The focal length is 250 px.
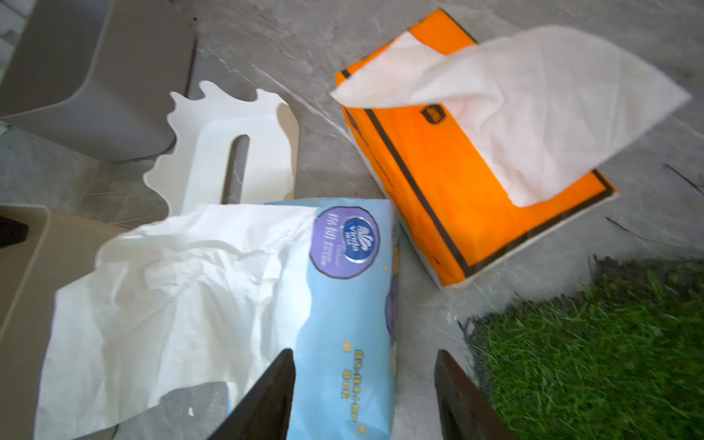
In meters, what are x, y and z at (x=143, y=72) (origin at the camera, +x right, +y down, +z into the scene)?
(-0.229, -0.147, 0.262)

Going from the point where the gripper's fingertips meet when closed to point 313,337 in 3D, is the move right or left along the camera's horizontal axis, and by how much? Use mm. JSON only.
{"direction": "left", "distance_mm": 27}

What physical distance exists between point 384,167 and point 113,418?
20.3 centimetres

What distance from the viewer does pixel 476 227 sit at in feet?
0.423

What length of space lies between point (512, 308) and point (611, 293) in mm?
59

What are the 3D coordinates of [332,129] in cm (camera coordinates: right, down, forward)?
(-2.8, -9.2, 26.5)

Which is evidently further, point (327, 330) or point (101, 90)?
point (101, 90)

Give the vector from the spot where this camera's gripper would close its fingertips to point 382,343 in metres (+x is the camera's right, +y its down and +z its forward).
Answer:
(0.013, 0.015, 0.047)

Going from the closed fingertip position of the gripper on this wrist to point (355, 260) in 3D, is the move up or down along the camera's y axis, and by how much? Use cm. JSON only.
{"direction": "up", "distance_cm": 2.8}

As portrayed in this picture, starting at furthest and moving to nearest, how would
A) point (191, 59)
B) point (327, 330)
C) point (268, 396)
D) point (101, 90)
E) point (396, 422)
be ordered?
point (191, 59) → point (101, 90) → point (396, 422) → point (327, 330) → point (268, 396)

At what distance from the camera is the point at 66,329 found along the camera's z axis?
13.4 cm

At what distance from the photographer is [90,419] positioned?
0.426 feet

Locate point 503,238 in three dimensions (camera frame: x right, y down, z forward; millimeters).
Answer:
(73, 8, 125)

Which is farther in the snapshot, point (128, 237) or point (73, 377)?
point (128, 237)

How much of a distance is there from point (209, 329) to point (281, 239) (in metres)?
0.068

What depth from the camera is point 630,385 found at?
14.4cm

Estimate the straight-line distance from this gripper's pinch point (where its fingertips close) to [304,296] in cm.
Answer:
6.1

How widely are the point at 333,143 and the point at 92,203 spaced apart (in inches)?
12.32

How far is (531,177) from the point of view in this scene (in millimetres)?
119

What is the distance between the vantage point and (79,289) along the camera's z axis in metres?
0.140

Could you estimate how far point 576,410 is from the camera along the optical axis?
147 mm

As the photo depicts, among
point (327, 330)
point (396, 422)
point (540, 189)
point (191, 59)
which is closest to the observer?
point (540, 189)

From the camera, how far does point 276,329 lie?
0.484 ft

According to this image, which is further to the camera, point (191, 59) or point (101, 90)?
point (191, 59)

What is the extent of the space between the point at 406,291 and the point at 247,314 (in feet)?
0.393

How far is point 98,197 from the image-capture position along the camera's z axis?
30.7 cm

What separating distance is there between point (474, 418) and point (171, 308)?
174 mm
